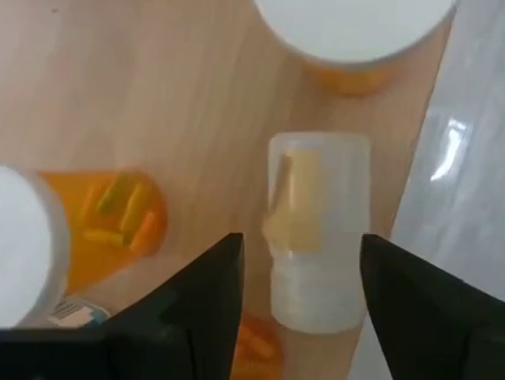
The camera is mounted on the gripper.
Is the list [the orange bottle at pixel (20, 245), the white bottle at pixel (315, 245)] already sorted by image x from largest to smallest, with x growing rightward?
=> No.
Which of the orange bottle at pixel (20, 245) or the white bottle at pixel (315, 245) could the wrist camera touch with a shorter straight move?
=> The orange bottle.
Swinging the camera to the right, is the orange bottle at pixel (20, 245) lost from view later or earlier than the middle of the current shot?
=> Earlier.
